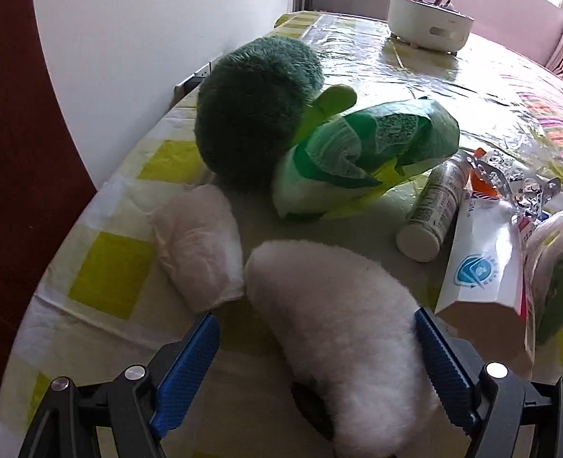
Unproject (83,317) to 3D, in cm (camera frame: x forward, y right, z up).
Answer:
(13.9, -12.0, -5.1)

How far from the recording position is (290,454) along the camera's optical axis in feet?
0.332

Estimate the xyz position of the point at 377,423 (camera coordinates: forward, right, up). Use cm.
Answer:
(7.6, 3.0, -6.4)

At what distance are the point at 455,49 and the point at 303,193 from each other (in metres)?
0.689

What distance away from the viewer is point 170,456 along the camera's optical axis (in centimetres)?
9.7

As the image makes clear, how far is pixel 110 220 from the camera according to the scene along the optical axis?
0.186 m

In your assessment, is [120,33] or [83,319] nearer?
[83,319]

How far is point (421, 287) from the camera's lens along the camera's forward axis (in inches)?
6.08

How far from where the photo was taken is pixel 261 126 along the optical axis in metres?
0.157

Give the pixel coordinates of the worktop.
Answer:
(93,264)

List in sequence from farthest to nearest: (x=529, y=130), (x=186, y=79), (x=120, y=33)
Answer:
(x=186, y=79) → (x=120, y=33) → (x=529, y=130)

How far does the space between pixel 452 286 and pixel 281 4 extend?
1.408 metres

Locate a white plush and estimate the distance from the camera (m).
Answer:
(339, 340), 0.095 m

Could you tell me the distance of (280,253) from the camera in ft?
0.390

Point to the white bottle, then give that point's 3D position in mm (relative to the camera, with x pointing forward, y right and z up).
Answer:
[434, 212], at (157, 91, 10)

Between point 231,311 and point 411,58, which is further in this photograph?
point 411,58

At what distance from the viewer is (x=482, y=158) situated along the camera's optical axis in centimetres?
17.3

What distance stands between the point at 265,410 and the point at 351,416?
0.052 meters

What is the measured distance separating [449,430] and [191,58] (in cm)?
76.5

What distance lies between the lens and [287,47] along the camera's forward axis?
0.524 feet

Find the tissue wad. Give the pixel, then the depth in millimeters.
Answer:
[199,252], 129 millimeters
